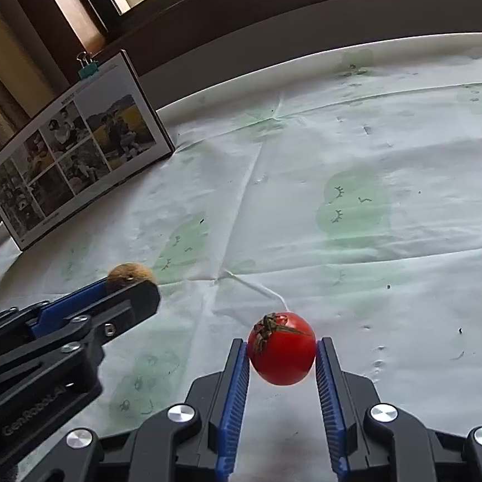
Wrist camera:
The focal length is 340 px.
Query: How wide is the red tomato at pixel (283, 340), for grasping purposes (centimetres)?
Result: 2.4 centimetres
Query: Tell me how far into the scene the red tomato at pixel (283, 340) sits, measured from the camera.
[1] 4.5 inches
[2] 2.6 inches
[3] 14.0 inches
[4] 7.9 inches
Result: 1
